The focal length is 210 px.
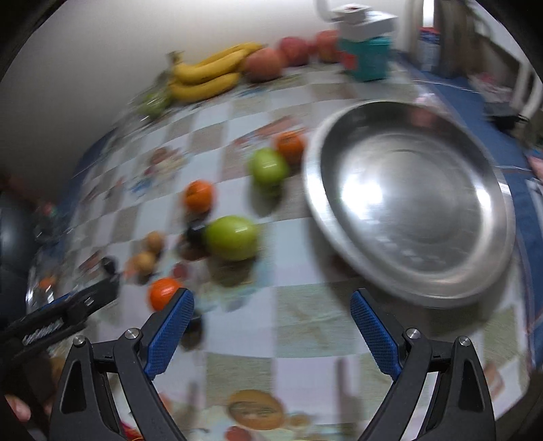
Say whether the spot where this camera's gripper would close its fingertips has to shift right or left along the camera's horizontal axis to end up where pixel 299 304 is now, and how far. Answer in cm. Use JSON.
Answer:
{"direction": "right", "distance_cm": 2.3}

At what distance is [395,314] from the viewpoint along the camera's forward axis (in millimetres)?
139

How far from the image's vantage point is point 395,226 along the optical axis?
16.6cm

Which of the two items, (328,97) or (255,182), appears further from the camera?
(328,97)

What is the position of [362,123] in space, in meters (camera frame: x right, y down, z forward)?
(0.107, -0.128, 0.200)

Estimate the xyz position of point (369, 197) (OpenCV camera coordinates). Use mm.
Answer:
(95, -35, 183)

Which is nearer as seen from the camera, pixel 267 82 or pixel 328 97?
pixel 328 97

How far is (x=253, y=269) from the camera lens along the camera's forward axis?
7.29 inches

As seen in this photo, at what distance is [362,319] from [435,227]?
13.8 centimetres

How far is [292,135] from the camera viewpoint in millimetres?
197

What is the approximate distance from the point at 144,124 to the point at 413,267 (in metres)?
0.565

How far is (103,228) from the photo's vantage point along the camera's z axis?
27.6 centimetres

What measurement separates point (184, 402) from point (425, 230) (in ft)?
0.948

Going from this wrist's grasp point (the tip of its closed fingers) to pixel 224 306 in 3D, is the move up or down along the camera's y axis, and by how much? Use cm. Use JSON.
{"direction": "down", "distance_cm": 3.0}

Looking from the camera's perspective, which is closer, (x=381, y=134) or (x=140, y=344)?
(x=140, y=344)

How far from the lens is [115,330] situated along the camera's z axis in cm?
19.4

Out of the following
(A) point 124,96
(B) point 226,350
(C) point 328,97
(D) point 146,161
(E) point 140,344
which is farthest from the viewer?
(A) point 124,96

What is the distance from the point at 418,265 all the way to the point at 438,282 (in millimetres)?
26

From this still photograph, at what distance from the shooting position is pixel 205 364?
158 millimetres

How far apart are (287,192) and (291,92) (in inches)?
7.69

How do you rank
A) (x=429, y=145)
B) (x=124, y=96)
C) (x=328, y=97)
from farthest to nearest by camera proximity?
(x=124, y=96) → (x=328, y=97) → (x=429, y=145)

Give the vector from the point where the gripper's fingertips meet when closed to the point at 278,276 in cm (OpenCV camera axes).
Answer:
(0.5, 0.0, 4.8)

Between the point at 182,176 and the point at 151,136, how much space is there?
185 millimetres

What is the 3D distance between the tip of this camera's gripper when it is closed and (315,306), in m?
0.052

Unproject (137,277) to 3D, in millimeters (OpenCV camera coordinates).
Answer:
(-164, 54, 215)

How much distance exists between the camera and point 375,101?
18.8cm

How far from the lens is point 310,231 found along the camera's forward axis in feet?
0.611
